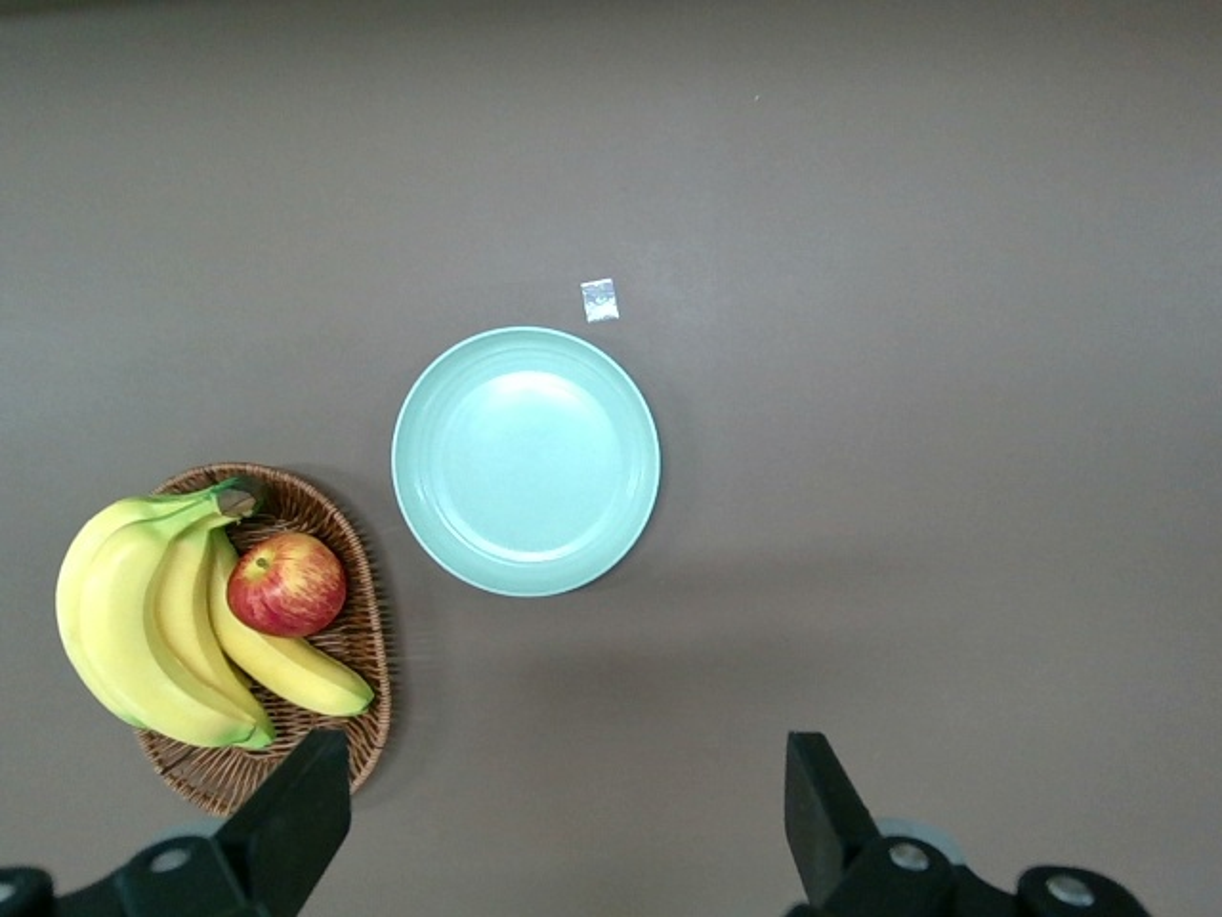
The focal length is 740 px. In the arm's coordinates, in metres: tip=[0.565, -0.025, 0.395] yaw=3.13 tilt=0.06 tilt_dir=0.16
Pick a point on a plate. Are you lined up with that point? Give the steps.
Plate: at (524, 449)
Going straight down, the gripper lands at: (632, 499)
Offset right in the image ≈ -0.081 m
Offset up in the image ≈ 0.037 m
Image right, in the arm's axes = (cos(yaw), sin(yaw)) = (cos(3.13), sin(3.13)) = (-1.000, 0.012)
Image up, in the arm's axes = (-sin(yaw), cos(yaw)) = (-0.012, -1.000)
Move = offset right * image right + offset up * image up = -0.081 * (-1.000, 0.012) + 0.037 * (-0.012, -1.000) = (0.081, -0.038) m
Goal = tip + move = (0.565, -0.025) + (0.081, -0.038) = (0.646, -0.063) m
Length of the move = sqrt(0.081^2 + (-0.038)^2) = 0.089 m
Lined up (within 0.02 m)? 0.089 >= 0.02, so no
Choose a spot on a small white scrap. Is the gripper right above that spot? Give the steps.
Small white scrap: at (596, 291)
Going straight down, the gripper lands at: (632, 499)
Offset right in the image ≈ -0.025 m
Offset up in the image ≈ 0.155 m
Image right, in the arm's axes = (cos(yaw), sin(yaw)) = (cos(3.13), sin(3.13)) = (-1.000, 0.012)
Image up, in the arm's axes = (-sin(yaw), cos(yaw)) = (-0.012, -1.000)
Move = offset right * image right + offset up * image up = -0.025 * (-1.000, 0.012) + 0.155 * (-0.012, -1.000) = (0.023, -0.155) m
Goal = tip + move = (0.565, -0.025) + (0.023, -0.155) = (0.588, -0.180) m
Length of the move = sqrt(0.023^2 + (-0.155)^2) = 0.157 m
Lined up (within 0.02 m)? 0.157 >= 0.02, so no
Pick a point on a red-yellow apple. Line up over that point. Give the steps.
Red-yellow apple: at (287, 583)
Going straight down, the gripper lands at: (632, 499)
Offset right in the image ≈ -0.238 m
Offset up in the image ≈ -0.049 m
Image right, in the arm's axes = (cos(yaw), sin(yaw)) = (cos(3.13), sin(3.13)) = (-1.000, 0.012)
Image up, in the arm's axes = (-sin(yaw), cos(yaw)) = (-0.012, -1.000)
Move = offset right * image right + offset up * image up = -0.238 * (-1.000, 0.012) + (-0.049) * (-0.012, -1.000) = (0.239, 0.046) m
Goal = tip + move = (0.565, -0.025) + (0.239, 0.046) = (0.804, 0.021) m
Length of the move = sqrt(0.239^2 + 0.046^2) = 0.243 m
Lined up to begin with (within 0.02 m)? 0.243 >= 0.02, so no
